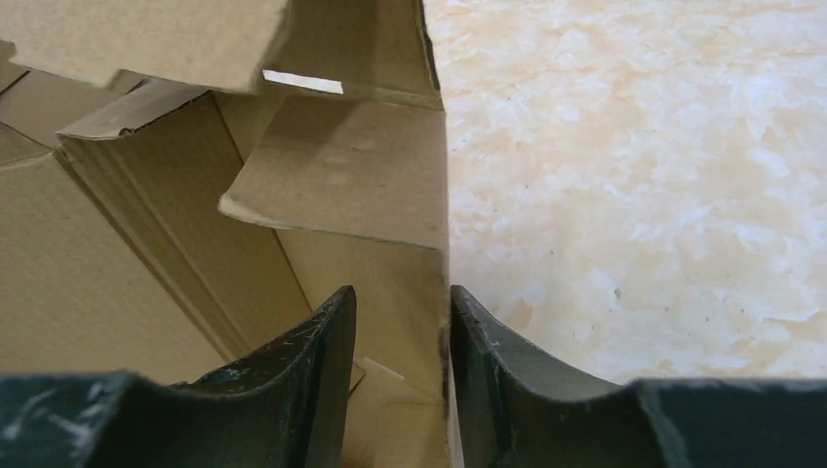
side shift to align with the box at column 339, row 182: 1.4 cm to the left
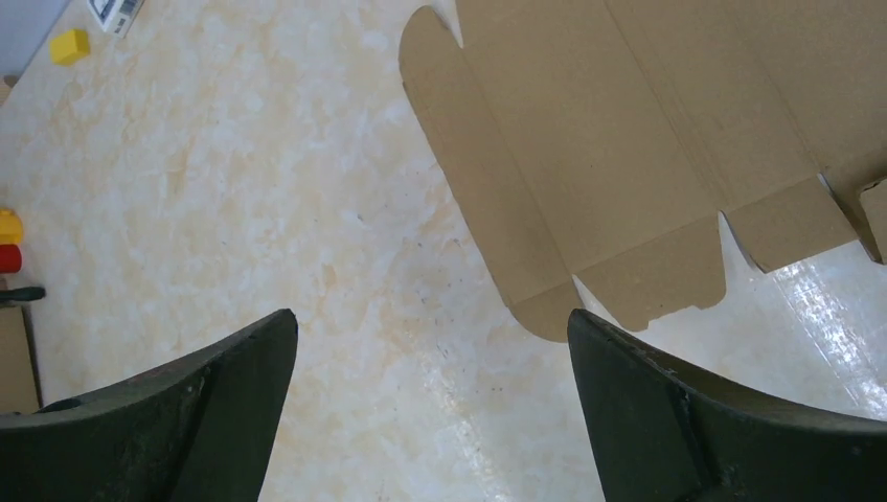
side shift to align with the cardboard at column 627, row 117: 11.5 cm to the right
